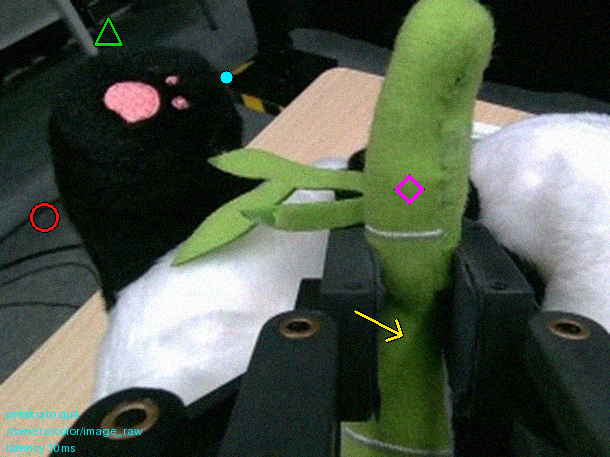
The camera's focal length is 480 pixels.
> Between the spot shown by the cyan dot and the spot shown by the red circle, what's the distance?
About 81.9 cm apart.
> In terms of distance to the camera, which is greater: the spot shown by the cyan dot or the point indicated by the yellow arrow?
I think the spot shown by the cyan dot.
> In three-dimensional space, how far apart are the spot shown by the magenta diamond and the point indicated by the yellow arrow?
Just about 2.8 cm.
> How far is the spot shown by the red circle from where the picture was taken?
Roughly 153.9 cm from the viewpoint.
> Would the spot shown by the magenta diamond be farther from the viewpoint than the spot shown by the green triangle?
no
